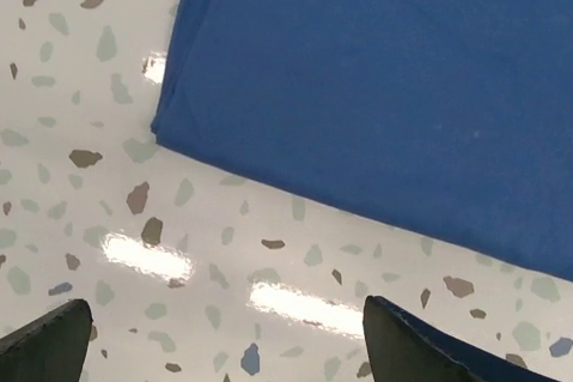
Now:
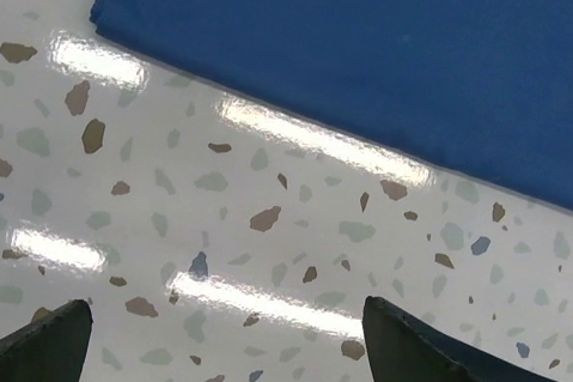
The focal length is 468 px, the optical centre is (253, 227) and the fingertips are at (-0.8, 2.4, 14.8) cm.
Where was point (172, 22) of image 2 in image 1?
[228, 128]
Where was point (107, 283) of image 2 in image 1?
[162, 368]
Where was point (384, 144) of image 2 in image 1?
[448, 242]
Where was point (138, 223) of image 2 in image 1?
[192, 314]
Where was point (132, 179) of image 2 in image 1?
[187, 272]
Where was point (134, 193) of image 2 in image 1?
[189, 286]
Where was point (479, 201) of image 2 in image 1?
[559, 300]
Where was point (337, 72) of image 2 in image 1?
[397, 171]
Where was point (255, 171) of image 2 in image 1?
[308, 266]
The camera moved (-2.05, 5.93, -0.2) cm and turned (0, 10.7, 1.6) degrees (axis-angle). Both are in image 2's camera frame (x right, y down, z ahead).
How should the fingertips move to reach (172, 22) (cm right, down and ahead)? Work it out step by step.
Same point in image 1: (228, 128)
Lens distortion: small
With the camera's turn undone = (228, 128) rotated by (0, -10.7, -1.6) degrees = (136, 127)
Disparity in y = 127 - 22 = 105 px
Pixels from centre = 127 - 227 = -100 px
Depth = (focal length * move down - pixels from centre * move ahead) / disparity = (468 * 5.93 - (-100) * (-0.2)) / 105 = (2775.24 - 20) / 105 = 2755.24 / 105 = 26.2 cm
Right of the camera = (x - centre x) * depth / focal length = (172 - 253) * 26.2 / 468 = -4.5 cm
Down from the camera = (y - centre y) * depth / focal length = (22 - 227) * 26.2 / 468 = -11.5 cm
From the fingertips = (right, down, depth) - fingertips = (-4.5, -11.5, 26.2) - (-0.8, 2.4, 14.8) = (-3.7, -13.9, 11.4) cm
Between the fingers? no
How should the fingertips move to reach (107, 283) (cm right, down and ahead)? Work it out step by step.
Same point in image 1: (162, 368)
Lens distortion: small
With the camera's turn undone = (162, 368) rotated by (0, -10.7, -1.6) degrees = (71, 380)
Disparity in y = 380 - 283 = 97 px
Pixels from centre = 380 - 227 = 153 px
Depth = (focal length * move down - pixels from centre * move ahead) / disparity = (468 * 5.93 - 153 * (-0.2)) / 97 = (2775.24 - (-30.6)) / 97 = 2805.84 / 97 = 28.9 cm
Right of the camera = (x - centre x) * depth / focal length = (107 - 253) * 28.9 / 468 = -9.0 cm
Down from the camera = (y - centre y) * depth / focal length = (283 - 227) * 28.9 / 468 = 3.5 cm
From the fingertips = (right, down, depth) - fingertips = (-9.0, 3.5, 28.9) - (-0.8, 2.4, 14.8) = (-8.2, 1.1, 14.1) cm
Between the fingers? no
